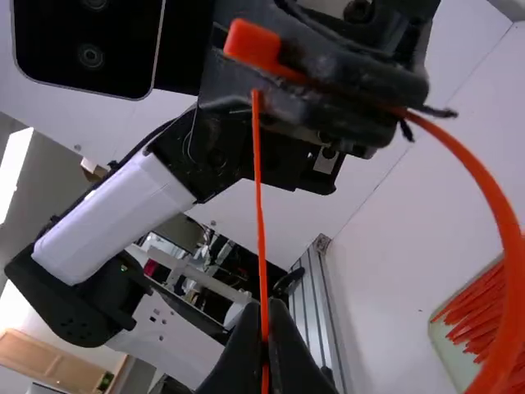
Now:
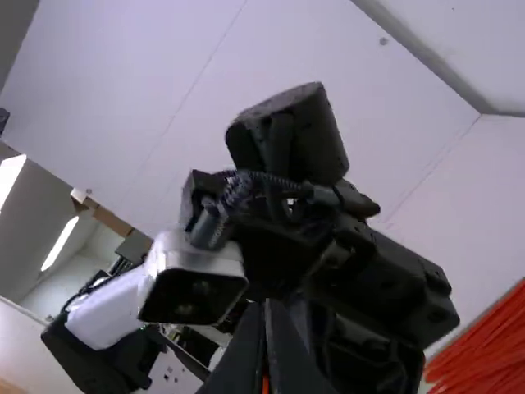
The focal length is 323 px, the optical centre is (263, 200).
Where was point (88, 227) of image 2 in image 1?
hidden
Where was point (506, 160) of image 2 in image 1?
out of view
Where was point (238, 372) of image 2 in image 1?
on the gripper
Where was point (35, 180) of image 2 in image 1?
[45, 153]
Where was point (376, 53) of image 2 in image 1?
out of view
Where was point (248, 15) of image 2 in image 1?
out of view
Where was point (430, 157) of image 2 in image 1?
[448, 82]
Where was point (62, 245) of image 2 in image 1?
hidden
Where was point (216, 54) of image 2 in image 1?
out of view
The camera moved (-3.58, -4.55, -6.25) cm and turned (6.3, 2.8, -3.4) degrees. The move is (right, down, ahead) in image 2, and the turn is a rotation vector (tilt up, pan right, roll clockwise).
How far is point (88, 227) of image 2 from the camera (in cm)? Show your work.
Same point in image 1: hidden, so can't triangulate
Depth ~ 487.4 cm
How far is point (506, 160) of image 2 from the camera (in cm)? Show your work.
Same point in image 1: out of view, so can't triangulate
Depth ~ 61.7 cm
